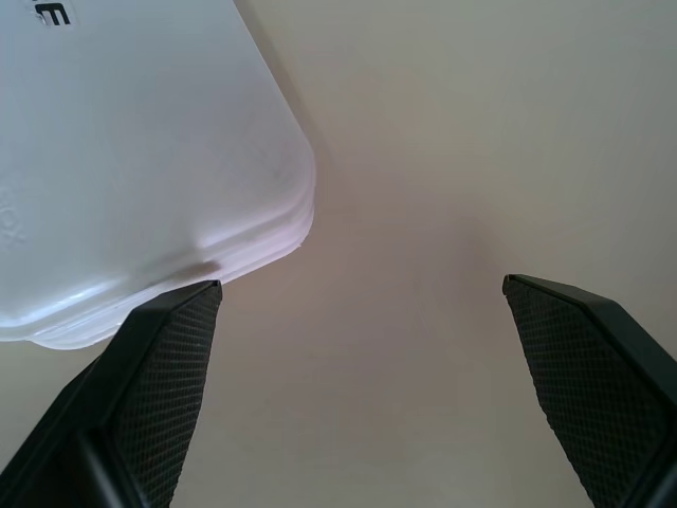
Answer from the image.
Q1. how far away is the spot at pixel (551, 340) from the camera in this shot
Give it in cm.
A1. Looks like 8.2cm.

Q2. The spot at pixel (263, 124) closer than 5cm to the lens?
A2. No.

Q3. What's the camera depth reading for the spot at pixel (278, 252)? Give it in cm.
A3. It's about 11.1cm away.

Q4. Find which of the spot at pixel (605, 417) and the spot at pixel (240, 61) lies farther from the camera.
A4. The spot at pixel (240, 61) is more distant.

Q5. Now find how far the spot at pixel (240, 61) is from the spot at pixel (278, 252). Give it in cm.
A5. About 5.0cm apart.

